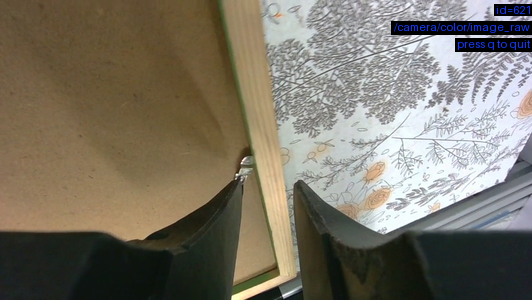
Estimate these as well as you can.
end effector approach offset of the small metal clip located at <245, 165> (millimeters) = 18
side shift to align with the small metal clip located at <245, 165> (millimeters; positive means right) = -13
